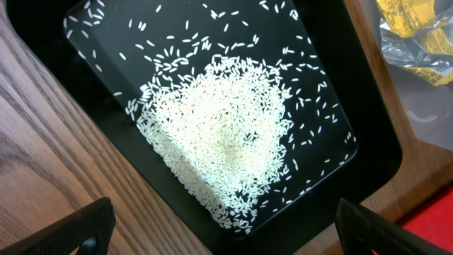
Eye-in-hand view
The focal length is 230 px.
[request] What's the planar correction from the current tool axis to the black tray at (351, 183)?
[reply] 12.3 centimetres to the right and 7.4 centimetres down
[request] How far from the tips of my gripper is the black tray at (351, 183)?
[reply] 17.9 centimetres
